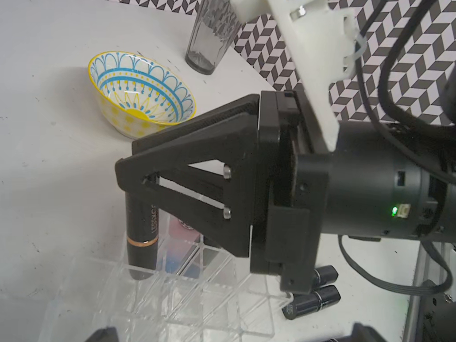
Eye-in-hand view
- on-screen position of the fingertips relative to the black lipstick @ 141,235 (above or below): below
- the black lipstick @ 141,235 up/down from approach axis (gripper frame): down by 3.2 centimetres
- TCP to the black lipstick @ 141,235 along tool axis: 8.5 centimetres
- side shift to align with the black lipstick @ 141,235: left by 5.0 centimetres
